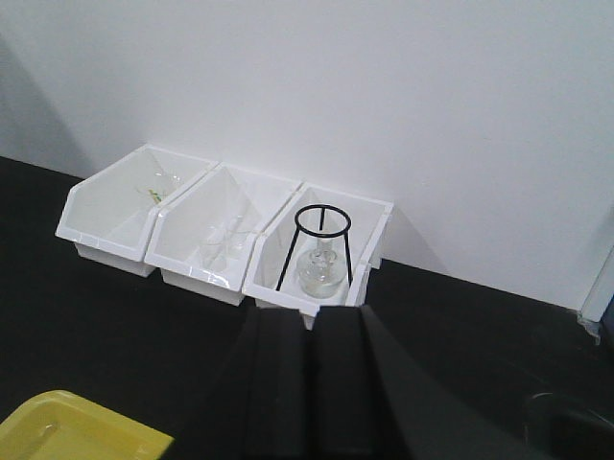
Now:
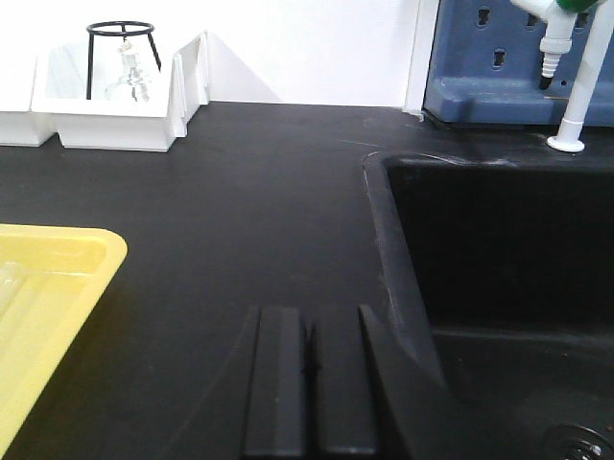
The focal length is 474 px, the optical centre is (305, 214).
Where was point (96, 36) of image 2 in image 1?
[301, 232]
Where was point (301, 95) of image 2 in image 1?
[471, 274]
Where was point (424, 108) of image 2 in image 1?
[602, 322]
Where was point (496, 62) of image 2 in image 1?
out of view
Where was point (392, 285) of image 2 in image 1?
out of view
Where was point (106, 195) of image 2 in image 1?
hidden
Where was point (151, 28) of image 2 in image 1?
[347, 224]
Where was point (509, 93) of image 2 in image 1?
out of view
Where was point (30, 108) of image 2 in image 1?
[240, 290]
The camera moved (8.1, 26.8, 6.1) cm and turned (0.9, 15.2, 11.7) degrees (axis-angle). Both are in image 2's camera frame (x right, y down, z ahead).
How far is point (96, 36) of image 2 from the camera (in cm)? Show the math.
Same point in image 1: (301, 232)
Lens distortion: small
With the camera's turn undone = (301, 232) rotated by (-0.9, -15.2, -11.7) degrees = (178, 254)
Parallax in y = 254 - 36 = 218 px
Pixels from centre = 254 - 214 = 40 px
Depth = (focal length * move down - pixels from centre * move ahead) / parallax = (474 * 26.8 - 40 * 6.1) / 218 = (12703.2 - 244) / 218 = 12459.2 / 218 = 57.2 cm
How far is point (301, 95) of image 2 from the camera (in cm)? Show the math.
Same point in image 1: (471, 274)
Lens distortion: small
With the camera's turn undone = (471, 274) rotated by (-0.9, -15.2, -11.7) degrees = (349, 257)
Parallax in y = 257 - 95 = 162 px
Pixels from centre = 257 - 214 = 43 px
Depth = (focal length * move down - pixels from centre * move ahead) / parallax = (474 * 26.8 - 43 * 6.1) / 162 = (12703.2 - 262.3) / 162 = 12440.9 / 162 = 76.8 cm
